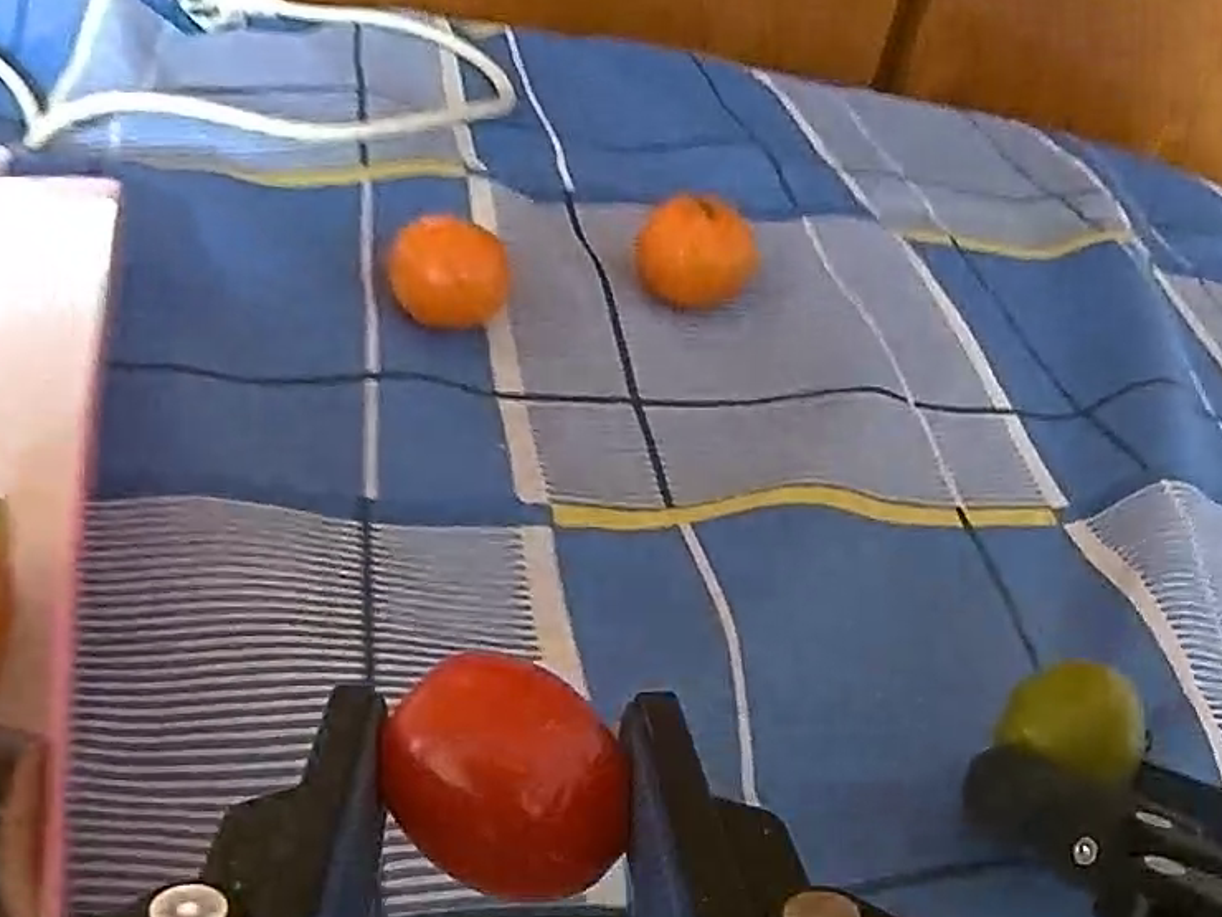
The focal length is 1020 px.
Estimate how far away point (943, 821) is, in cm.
19.7
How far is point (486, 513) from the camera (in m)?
0.25
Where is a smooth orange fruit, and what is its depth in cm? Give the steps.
Position in the image: (446, 273)
Opposite edges: (387, 271), (509, 271)
Size in the image = 509 − 387 = 122 px
Real size ≈ 3.6 cm
Distance = focal length × real size / size in the image = 1020 × 3.6 / 122 = 30.1 cm
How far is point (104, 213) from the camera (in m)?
0.27
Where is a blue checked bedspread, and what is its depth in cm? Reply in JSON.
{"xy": [1024, 399], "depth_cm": 32.3}
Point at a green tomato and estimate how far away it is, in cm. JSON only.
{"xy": [1070, 712], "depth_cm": 17.5}
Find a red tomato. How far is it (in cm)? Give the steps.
Position in the image: (502, 772)
Opposite edges: (430, 858), (586, 703)
Size in the image = √((586 − 430)² + (858 − 703)²) = 220 px
Real size ≈ 2.5 cm
Distance = focal length × real size / size in the image = 1020 × 2.5 / 220 = 11.6 cm
